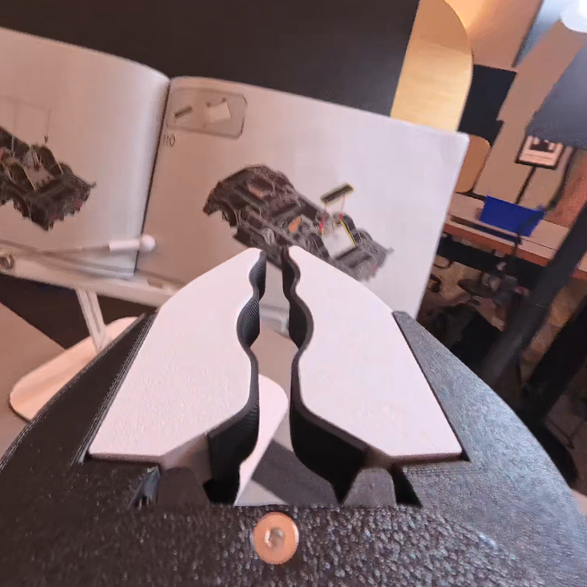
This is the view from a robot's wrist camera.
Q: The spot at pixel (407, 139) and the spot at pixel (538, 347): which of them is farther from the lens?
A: spot at pixel (538, 347)
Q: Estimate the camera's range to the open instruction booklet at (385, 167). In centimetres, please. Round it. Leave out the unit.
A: 22
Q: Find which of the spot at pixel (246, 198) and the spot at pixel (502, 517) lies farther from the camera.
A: spot at pixel (246, 198)
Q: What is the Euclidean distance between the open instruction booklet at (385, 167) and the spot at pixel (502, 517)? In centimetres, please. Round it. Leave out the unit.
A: 19
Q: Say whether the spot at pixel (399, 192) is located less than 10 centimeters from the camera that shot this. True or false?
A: false
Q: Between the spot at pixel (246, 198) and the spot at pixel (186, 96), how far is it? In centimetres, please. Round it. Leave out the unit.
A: 7
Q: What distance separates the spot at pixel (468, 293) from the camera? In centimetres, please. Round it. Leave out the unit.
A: 270
